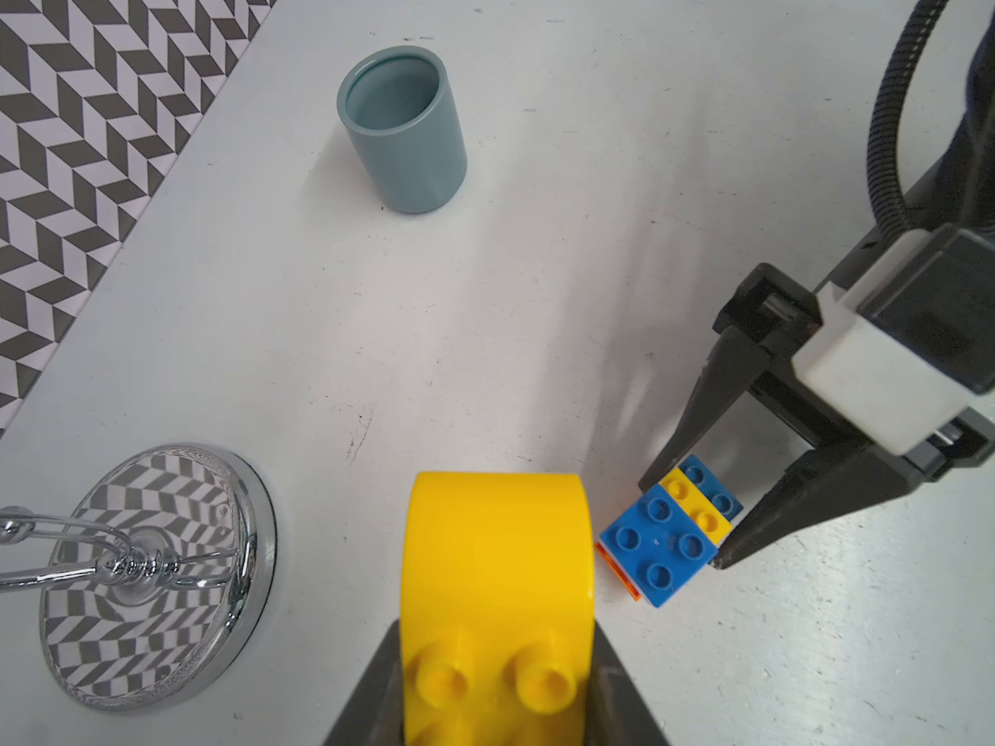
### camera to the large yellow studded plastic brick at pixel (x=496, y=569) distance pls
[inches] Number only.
2.9

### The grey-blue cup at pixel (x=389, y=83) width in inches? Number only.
2.7

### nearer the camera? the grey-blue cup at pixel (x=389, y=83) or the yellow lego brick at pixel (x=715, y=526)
yellow lego brick

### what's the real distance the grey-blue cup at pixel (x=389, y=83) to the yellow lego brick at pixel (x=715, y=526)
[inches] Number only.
12.1

